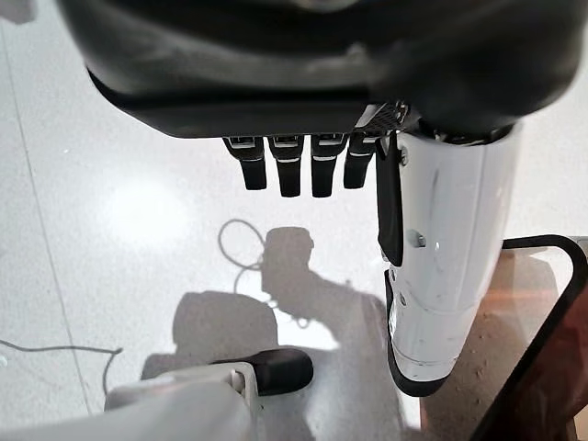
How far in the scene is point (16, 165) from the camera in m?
0.55

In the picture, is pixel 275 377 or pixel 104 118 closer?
pixel 275 377

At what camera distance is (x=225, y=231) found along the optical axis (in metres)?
0.54

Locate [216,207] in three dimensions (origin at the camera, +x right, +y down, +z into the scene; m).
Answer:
(-0.159, -0.018, 0.551)

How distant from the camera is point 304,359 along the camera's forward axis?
456mm

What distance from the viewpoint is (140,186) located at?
554mm

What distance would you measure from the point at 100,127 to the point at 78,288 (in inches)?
12.18

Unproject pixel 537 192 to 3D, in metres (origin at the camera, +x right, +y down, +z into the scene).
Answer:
(0.484, -0.050, 0.611)

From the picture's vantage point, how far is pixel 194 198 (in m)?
0.55

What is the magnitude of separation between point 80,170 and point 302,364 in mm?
529

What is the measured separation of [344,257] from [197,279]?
0.26 meters

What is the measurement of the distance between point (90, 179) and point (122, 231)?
0.12 m

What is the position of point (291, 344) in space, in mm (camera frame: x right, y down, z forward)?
(-17, 208, 483)

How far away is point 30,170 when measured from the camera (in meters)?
0.55

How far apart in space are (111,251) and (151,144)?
0.703 ft

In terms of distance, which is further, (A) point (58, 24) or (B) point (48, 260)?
(A) point (58, 24)

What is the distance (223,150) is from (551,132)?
27.96 inches

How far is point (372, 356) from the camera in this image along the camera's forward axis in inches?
19.10

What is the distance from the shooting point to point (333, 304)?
508mm

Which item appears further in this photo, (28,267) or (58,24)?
(58,24)

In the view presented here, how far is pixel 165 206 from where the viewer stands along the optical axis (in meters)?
0.55
